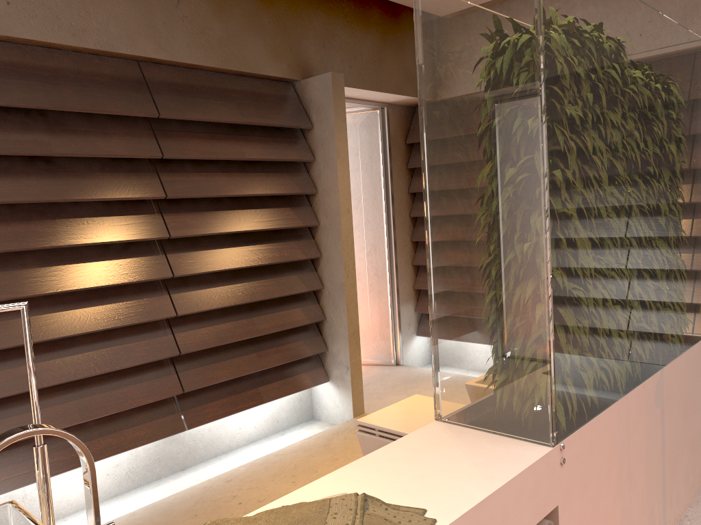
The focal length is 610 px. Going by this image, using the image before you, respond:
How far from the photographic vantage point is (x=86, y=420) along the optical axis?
2608 millimetres

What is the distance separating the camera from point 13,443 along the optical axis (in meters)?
2.48

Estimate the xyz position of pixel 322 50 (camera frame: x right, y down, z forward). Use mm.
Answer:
(-173, -1293, 3694)

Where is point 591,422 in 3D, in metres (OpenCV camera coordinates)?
(0.65, 0.44, 1.65)

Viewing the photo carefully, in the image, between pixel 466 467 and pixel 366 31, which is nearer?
pixel 466 467

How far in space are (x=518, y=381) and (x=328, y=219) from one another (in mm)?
2163

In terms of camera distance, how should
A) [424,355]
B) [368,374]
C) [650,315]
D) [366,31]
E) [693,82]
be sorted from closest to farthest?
[650,315] < [693,82] < [366,31] < [368,374] < [424,355]

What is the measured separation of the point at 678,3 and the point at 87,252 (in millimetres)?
3378

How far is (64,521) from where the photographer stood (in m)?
2.68

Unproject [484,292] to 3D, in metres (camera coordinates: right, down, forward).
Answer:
(0.34, 0.08, 1.56)

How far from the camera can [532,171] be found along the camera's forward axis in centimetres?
144

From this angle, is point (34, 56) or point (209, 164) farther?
point (209, 164)

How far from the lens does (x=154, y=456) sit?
3032 mm

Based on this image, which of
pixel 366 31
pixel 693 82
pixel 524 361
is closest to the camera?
pixel 524 361

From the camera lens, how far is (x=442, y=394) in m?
1.69

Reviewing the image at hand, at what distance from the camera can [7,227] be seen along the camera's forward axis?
2.42 m

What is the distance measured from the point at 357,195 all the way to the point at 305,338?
148 cm

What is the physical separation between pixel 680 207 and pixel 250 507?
2.06 m

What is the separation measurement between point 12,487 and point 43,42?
182 cm

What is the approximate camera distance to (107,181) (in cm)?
270

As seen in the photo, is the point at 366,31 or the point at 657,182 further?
the point at 366,31

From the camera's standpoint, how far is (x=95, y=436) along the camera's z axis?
106 inches

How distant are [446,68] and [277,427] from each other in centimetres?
261
